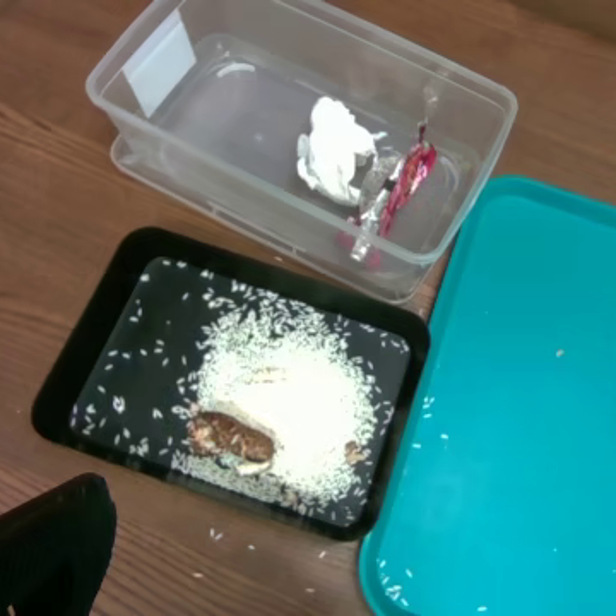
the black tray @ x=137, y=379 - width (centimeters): 19.3
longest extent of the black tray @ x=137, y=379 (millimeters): 279
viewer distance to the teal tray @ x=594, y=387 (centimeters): 48.8
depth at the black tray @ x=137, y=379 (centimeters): 45.0
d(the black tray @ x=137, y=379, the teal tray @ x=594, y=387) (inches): 15.3
